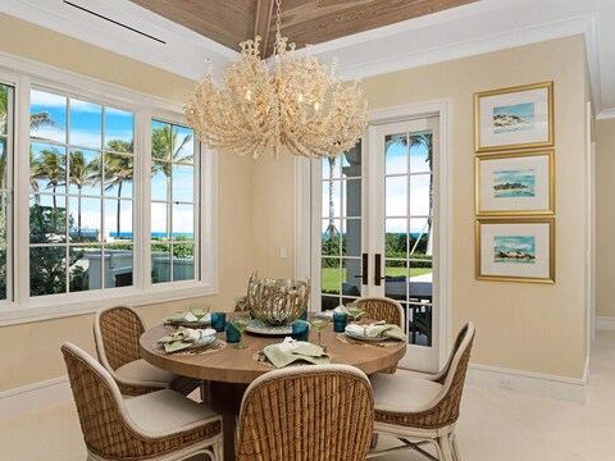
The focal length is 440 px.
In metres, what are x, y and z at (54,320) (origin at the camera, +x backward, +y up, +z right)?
(-3.29, -0.66, -1.85)

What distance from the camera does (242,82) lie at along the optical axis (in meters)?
2.58

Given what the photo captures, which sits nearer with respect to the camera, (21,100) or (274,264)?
(21,100)

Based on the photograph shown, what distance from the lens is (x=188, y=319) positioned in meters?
2.52

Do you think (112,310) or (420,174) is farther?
(420,174)

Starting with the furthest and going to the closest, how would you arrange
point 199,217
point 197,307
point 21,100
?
point 199,217, point 21,100, point 197,307

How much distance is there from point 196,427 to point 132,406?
1.09ft

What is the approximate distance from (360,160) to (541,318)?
6.88 feet

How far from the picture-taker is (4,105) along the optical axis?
3.13m

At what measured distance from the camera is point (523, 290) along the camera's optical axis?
3505mm

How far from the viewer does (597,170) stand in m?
5.82

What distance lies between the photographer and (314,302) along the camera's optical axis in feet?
15.2

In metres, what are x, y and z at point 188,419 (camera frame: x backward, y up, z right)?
(-1.88, -0.80, -0.50)

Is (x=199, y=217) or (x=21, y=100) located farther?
(x=199, y=217)

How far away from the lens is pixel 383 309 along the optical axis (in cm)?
302

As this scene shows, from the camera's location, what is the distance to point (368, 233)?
14.0ft

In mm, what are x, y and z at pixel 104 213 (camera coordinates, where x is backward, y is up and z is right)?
(-3746, 145, -1695)

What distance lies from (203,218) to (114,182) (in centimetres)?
96

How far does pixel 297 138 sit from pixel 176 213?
2074 millimetres

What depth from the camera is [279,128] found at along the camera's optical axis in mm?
2611

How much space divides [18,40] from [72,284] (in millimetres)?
1800

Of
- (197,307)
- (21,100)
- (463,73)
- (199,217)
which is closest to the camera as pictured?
(197,307)

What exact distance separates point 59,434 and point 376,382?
2013 mm
